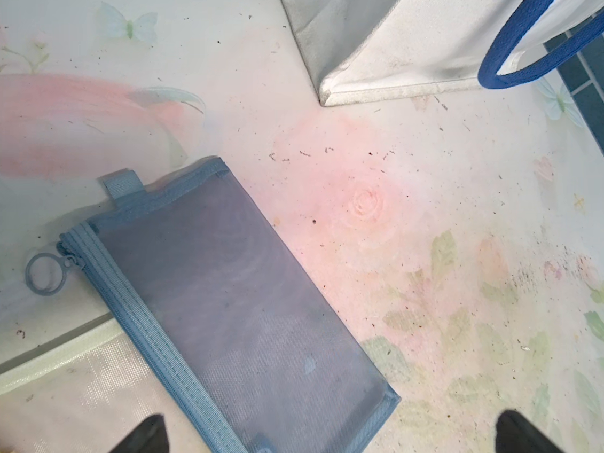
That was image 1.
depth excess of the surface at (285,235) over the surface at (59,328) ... 0.062 m
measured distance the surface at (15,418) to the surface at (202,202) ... 0.152 m
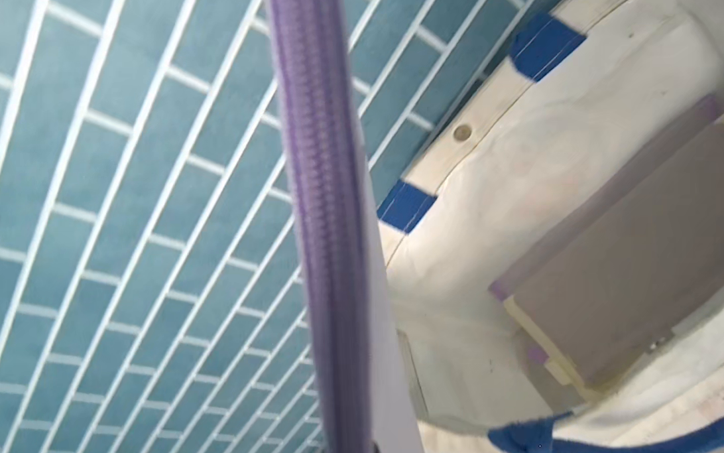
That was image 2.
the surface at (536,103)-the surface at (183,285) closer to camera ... The surface at (536,103)
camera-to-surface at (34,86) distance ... 0.306 m
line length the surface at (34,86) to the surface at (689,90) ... 0.478 m
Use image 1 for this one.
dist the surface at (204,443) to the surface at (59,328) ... 0.109 m
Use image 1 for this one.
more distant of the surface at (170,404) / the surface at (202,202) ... The surface at (202,202)
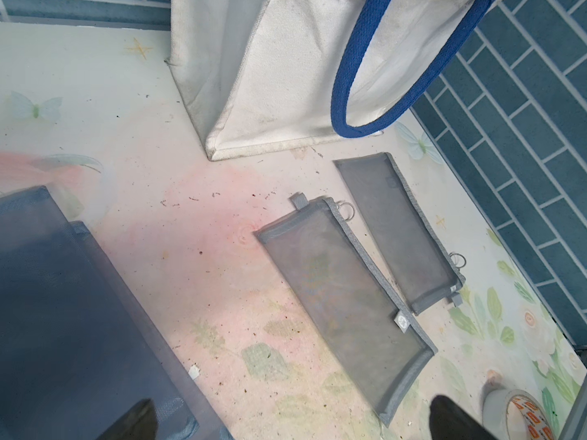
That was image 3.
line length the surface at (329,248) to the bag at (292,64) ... 0.192 m
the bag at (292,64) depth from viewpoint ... 0.270 m
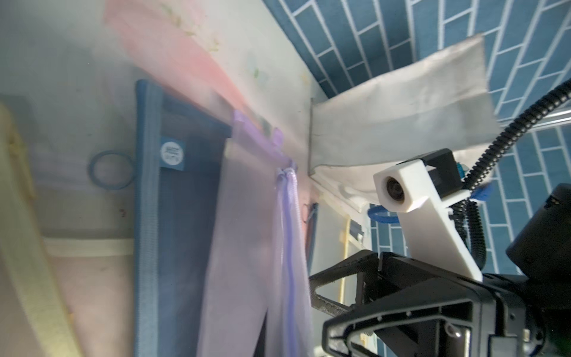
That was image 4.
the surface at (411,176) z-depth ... 0.119 m
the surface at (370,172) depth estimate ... 0.328 m
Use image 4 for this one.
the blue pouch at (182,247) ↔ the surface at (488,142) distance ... 0.351 m
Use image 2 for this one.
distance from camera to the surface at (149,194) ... 0.387 m
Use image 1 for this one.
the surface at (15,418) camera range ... 0.211 m
